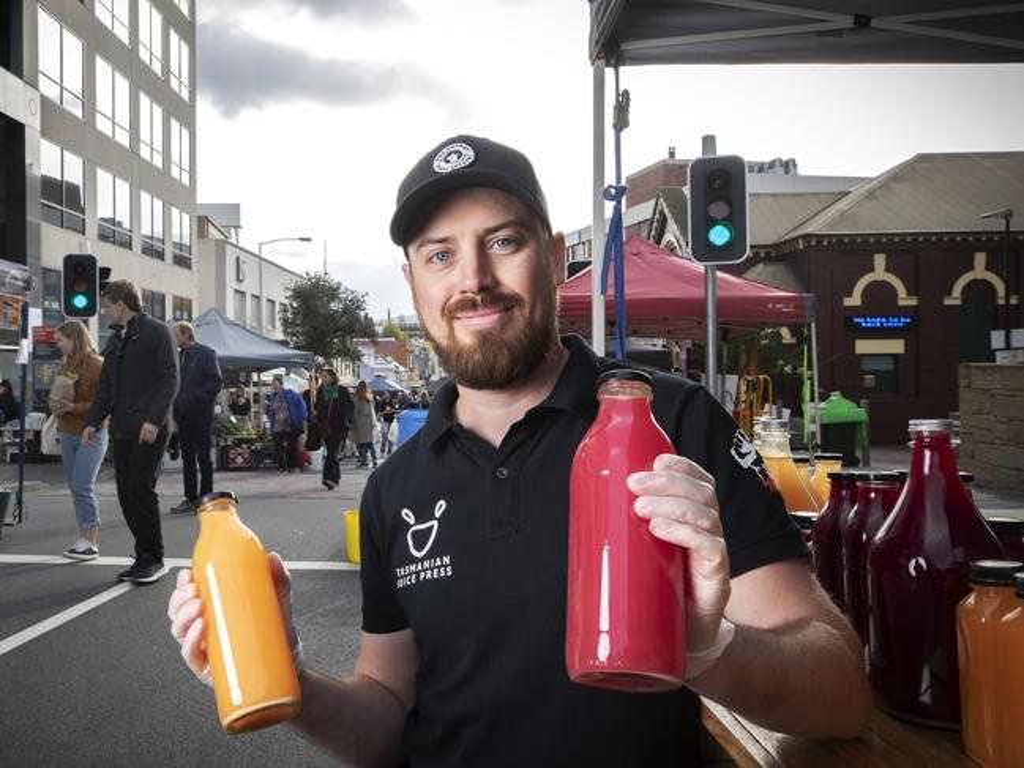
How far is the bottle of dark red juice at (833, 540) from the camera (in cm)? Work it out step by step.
Edge pixels: (850, 472), (836, 604)
Physical size ≈ 29.8 cm
Size in pixels = √((850 - 836)² + (604 - 472)²) = 133 px
Focal length ≈ 870 px
Depth = focal length · physical size / size in pixels = 870 · 29.8 / 133 = 194.9 cm
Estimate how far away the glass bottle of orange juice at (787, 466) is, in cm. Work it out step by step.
Edge pixels: (764, 417), (803, 513)
Physical size ≈ 33.6 cm
Size in pixels = √((803 - 764)² + (513 - 417)²) = 104 px
Depth = focal length · physical size / size in pixels = 870 · 33.6 / 104 = 281.1 cm
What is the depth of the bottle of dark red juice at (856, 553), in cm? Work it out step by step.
Edge pixels: (897, 472), (860, 636)
Physical size ≈ 34.2 cm
Size in pixels = √((897 - 860)² + (636 - 472)²) = 168 px
Depth = focal length · physical size / size in pixels = 870 · 34.2 / 168 = 177.1 cm
